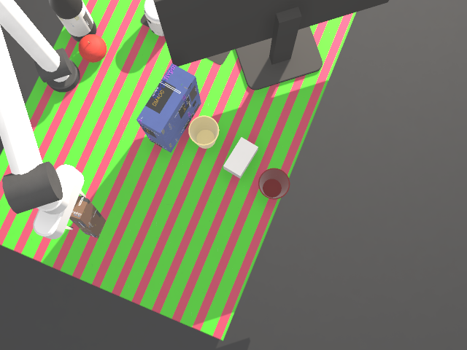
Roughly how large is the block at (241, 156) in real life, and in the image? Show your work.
Actual size ≈ 9.7 cm
Edges: (231, 173), (250, 142)
Size in pixels = √((250 - 231)² + (173 - 142)²) = 36 px
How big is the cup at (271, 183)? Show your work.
Actual size ≈ 8.1 cm
Edges: (258, 183), (289, 183)
Size in pixels = 289 - 258 = 31 px
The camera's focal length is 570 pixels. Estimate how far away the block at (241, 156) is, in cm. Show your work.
Distance from the camera = focal length × actual size / size in pixels = 570 × 9.7 / 36 = 153.6 cm
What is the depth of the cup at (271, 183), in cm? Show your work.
Distance from the camera = focal length × actual size / size in pixels = 570 × 8.1 / 31 = 148.9 cm
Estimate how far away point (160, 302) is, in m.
1.491
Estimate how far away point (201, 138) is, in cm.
155.9
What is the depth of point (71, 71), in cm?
150.7
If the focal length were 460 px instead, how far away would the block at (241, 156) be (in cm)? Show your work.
Distance from the camera = focal length × actual size / size in pixels = 460 × 9.7 / 36 = 123.9 cm
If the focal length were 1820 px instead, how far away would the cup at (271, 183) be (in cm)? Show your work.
Distance from the camera = focal length × actual size / size in pixels = 1820 × 8.1 / 31 = 475.5 cm
